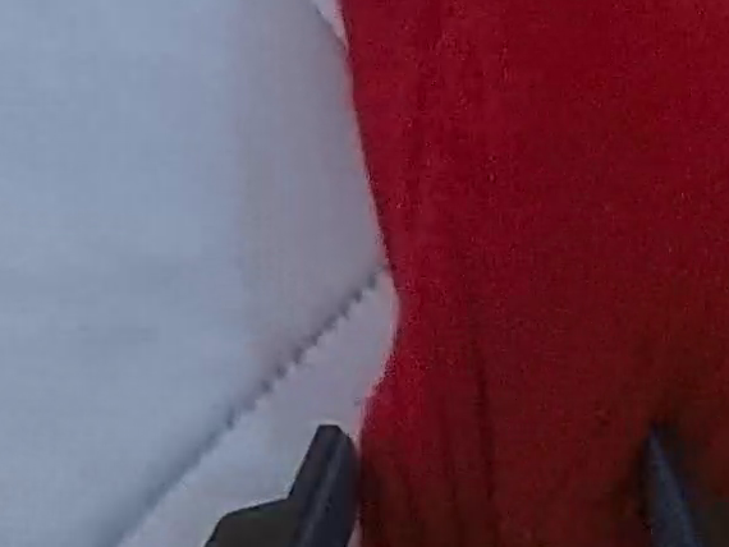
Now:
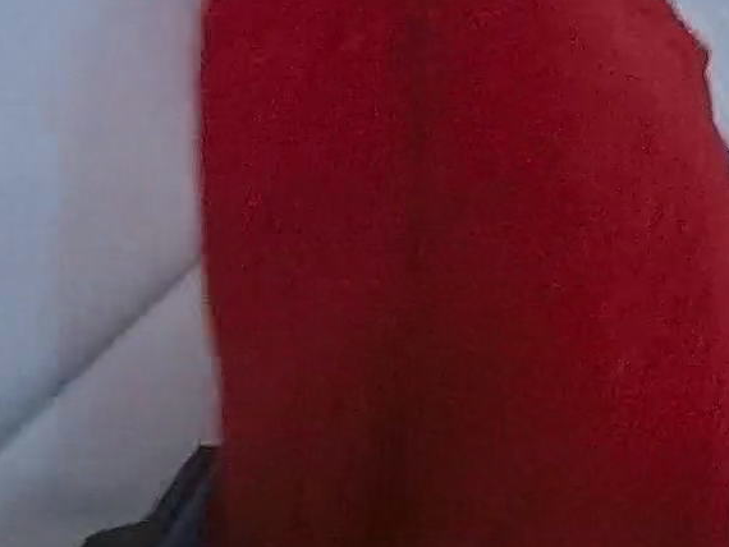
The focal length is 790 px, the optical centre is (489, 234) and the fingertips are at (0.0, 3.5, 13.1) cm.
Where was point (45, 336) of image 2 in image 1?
[240, 358]
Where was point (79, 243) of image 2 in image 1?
[263, 276]
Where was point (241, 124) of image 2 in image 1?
[397, 134]
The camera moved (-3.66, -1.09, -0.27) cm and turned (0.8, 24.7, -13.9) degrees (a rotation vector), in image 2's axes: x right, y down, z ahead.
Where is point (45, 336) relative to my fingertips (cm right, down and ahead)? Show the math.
In image 1: (240, 358)
Lens distortion: too large to triangulate
Depth: about 11.8 cm
Right of the camera: about -7.5 cm
Down from the camera: about 1.7 cm
From the fingertips = (right, down, depth) - fingertips = (-7.5, 1.7, 11.8) - (0.0, 3.5, 13.1) = (-7.5, -1.8, -1.3) cm
Between the fingers? no
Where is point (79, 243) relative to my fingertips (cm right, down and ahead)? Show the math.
In image 1: (263, 276)
Lens distortion: too large to triangulate
Depth: about 12.8 cm
Right of the camera: about -7.3 cm
Down from the camera: about 0.2 cm
From the fingertips = (right, down, depth) - fingertips = (-7.3, 0.2, 12.8) - (0.0, 3.5, 13.1) = (-7.3, -3.3, -0.3) cm
Between the fingers? no
